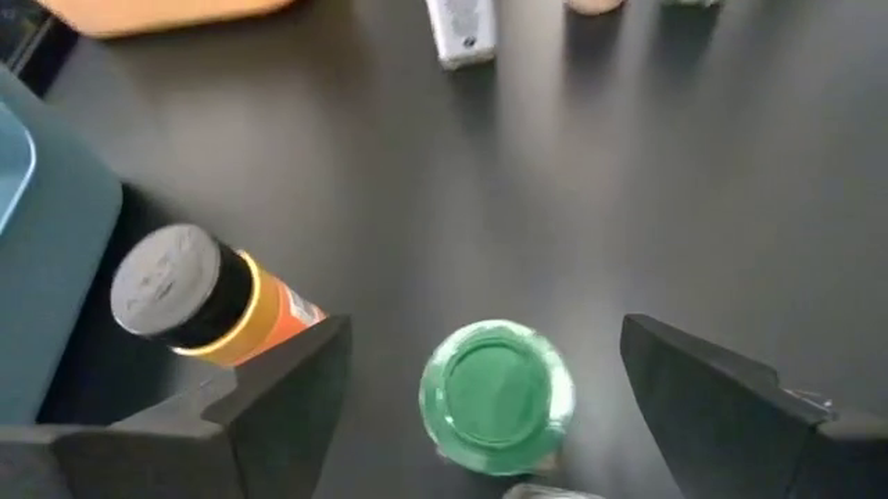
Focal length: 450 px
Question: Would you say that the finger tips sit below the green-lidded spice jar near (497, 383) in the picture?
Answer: No

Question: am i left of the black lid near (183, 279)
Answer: No

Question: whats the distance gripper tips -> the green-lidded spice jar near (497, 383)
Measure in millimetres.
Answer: 30 millimetres

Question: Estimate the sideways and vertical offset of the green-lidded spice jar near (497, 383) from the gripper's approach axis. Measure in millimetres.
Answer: Right by 4 millimetres, down by 26 millimetres

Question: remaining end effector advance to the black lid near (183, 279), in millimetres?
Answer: 53 millimetres

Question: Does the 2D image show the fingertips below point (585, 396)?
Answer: No

